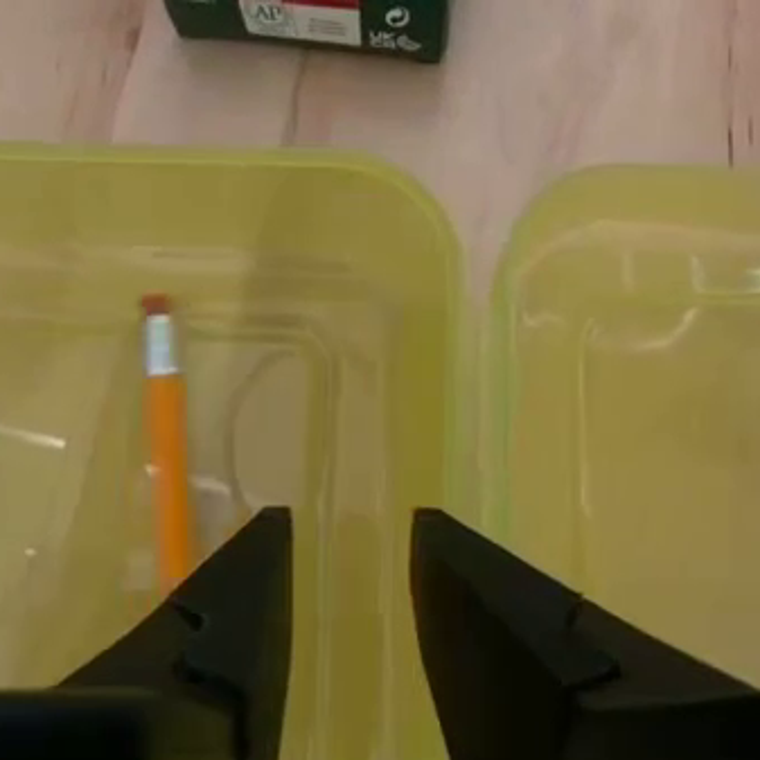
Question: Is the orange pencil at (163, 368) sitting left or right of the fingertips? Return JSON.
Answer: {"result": "left"}

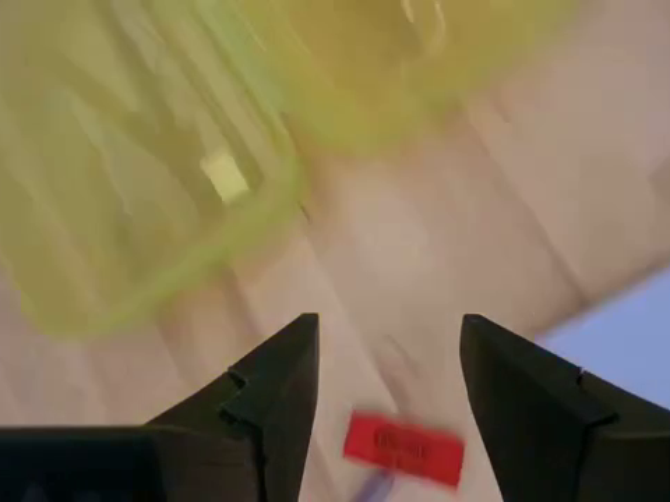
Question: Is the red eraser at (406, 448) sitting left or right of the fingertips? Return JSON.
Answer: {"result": "right"}

